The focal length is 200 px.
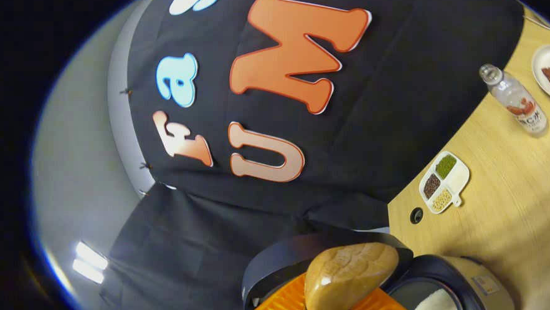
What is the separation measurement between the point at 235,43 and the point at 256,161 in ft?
1.508

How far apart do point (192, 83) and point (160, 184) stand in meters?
0.657

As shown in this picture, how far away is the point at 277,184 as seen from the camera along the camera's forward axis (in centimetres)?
77.3

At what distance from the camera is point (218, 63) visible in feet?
1.729

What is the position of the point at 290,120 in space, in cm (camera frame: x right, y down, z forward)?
(4.3, -11.6, 58.7)

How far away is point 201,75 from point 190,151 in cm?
35.0

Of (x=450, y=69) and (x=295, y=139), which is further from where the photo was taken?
(x=295, y=139)

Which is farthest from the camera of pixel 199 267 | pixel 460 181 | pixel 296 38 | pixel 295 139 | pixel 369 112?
pixel 199 267

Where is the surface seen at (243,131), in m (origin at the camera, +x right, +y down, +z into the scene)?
(-0.107, -0.089, 0.653)

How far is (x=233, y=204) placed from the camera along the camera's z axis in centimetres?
82.6

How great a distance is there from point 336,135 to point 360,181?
22.4 centimetres

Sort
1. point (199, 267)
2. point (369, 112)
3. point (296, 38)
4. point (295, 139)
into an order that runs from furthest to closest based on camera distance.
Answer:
point (199, 267)
point (295, 139)
point (369, 112)
point (296, 38)

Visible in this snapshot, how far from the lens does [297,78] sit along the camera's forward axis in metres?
0.497

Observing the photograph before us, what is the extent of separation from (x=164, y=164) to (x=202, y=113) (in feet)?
1.269

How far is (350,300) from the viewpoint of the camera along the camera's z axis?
0.064 m

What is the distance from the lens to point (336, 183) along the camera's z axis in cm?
68.4

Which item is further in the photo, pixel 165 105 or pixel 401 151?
pixel 165 105

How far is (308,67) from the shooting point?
0.467 metres

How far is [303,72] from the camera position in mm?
480

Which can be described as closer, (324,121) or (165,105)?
(324,121)

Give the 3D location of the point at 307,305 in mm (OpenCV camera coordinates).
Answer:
(11, 84, 72)

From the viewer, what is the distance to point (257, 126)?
0.628 meters

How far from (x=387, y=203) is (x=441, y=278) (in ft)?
2.027
